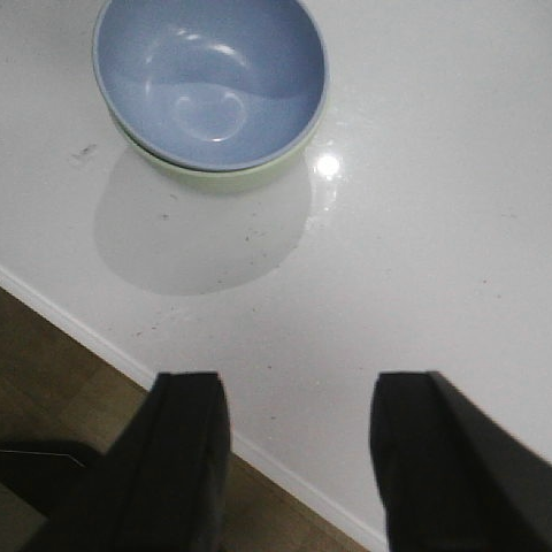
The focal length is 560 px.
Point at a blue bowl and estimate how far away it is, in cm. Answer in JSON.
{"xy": [214, 83], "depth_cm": 38.7}
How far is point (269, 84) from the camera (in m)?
0.38
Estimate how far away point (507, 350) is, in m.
0.34
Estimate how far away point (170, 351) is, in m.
0.34
